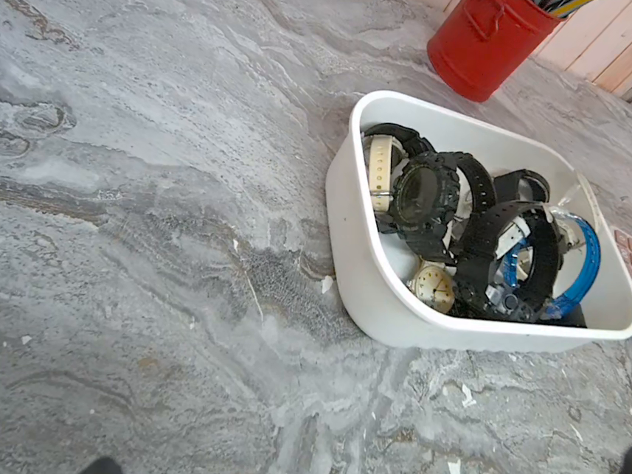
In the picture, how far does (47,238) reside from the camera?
26.0 centimetres

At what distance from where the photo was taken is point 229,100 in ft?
1.160

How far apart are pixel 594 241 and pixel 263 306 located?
0.233m

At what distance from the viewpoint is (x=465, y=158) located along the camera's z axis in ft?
1.045

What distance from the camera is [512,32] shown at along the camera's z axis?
1.420 feet

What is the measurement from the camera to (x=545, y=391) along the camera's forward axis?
0.357 m

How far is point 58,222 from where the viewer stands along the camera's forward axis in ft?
0.870

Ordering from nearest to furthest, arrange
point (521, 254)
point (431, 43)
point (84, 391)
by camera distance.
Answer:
1. point (84, 391)
2. point (521, 254)
3. point (431, 43)

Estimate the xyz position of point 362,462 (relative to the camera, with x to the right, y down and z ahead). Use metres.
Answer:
(0.027, 0.112, 0.275)

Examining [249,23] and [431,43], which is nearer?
[249,23]

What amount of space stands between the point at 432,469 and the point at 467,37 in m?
0.362

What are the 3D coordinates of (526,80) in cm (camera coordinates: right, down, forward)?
(27.2, -18.8, 59.6)

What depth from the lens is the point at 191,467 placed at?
241 millimetres

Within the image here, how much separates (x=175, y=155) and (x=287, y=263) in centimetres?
9.2

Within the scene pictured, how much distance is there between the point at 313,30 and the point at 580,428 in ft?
1.218

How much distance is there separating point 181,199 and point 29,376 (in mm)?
111

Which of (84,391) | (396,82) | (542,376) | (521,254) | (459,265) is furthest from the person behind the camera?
(396,82)

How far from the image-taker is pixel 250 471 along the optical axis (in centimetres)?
25.0

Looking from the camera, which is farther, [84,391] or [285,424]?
[285,424]

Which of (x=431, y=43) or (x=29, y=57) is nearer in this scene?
(x=29, y=57)

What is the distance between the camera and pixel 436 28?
0.549 metres

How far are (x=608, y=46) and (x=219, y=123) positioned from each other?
25.51 inches

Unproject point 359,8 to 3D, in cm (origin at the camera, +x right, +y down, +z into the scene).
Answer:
(4.6, -21.9, 48.9)
